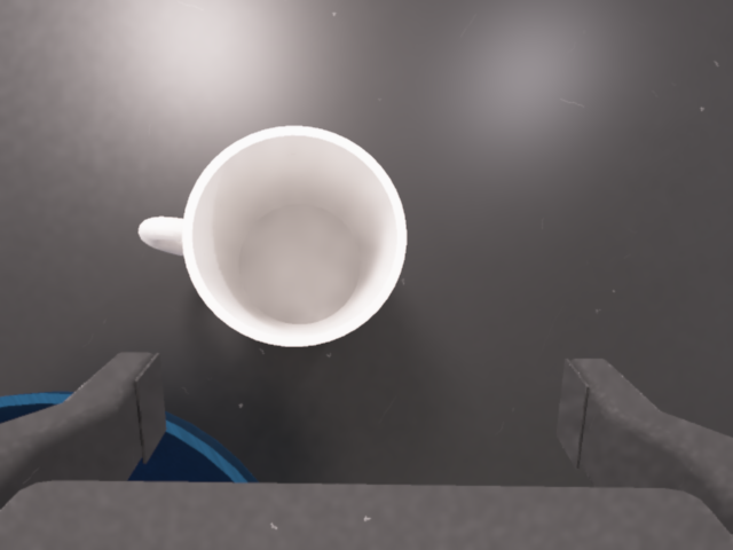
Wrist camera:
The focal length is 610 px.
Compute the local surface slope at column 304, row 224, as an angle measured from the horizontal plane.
0°
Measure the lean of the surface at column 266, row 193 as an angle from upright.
5°
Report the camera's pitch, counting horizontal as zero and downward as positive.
82°
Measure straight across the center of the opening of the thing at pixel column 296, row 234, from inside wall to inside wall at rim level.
8.7 cm
